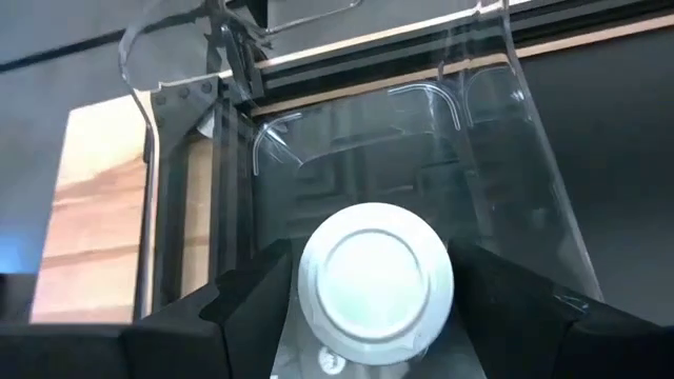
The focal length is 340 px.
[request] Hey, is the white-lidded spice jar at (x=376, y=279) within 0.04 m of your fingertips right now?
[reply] Yes
